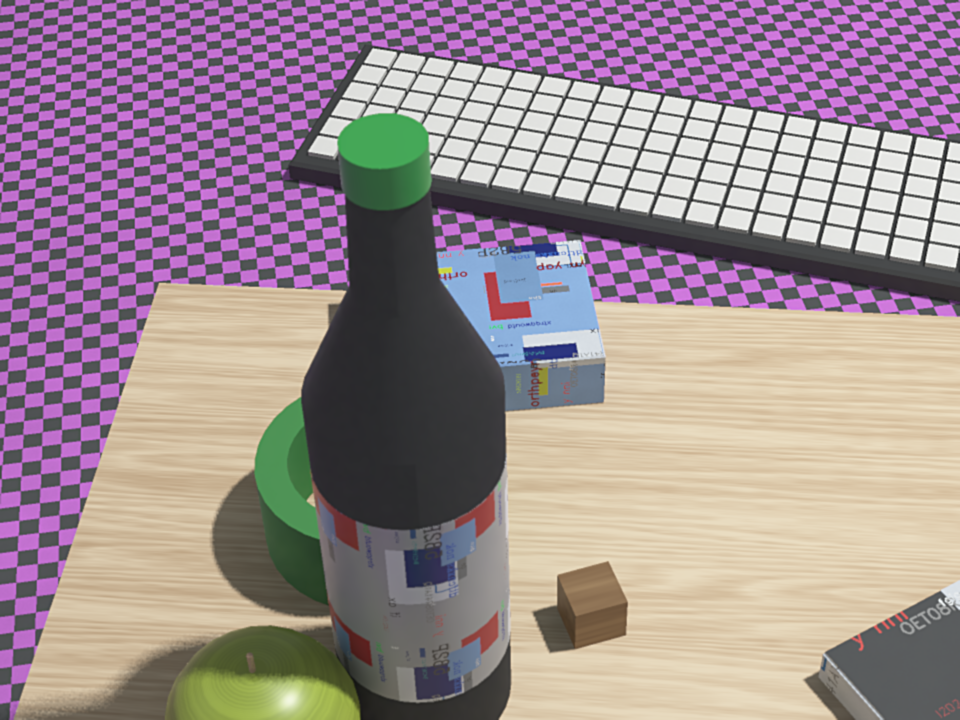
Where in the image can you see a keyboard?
(665,169)

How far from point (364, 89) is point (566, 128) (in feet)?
0.429

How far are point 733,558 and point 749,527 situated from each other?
0.070ft

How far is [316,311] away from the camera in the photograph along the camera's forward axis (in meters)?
0.953

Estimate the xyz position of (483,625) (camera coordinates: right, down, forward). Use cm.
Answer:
(0.1, 10.7, 70.3)

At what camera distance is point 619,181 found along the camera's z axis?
3.285 ft

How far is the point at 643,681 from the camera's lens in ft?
2.536

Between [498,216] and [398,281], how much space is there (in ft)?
1.384

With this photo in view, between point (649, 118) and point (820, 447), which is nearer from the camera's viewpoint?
point (820, 447)

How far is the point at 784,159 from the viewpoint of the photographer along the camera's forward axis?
1012 millimetres

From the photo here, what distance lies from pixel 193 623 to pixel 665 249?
1.150ft

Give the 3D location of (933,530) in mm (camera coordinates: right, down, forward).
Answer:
(217, 82, 831)

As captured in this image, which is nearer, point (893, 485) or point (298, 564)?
point (298, 564)

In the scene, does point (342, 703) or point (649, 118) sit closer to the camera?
point (342, 703)

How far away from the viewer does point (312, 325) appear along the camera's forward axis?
3.101 ft

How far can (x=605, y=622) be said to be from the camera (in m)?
0.779

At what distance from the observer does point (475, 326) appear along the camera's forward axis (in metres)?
0.892

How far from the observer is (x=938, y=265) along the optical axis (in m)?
0.943
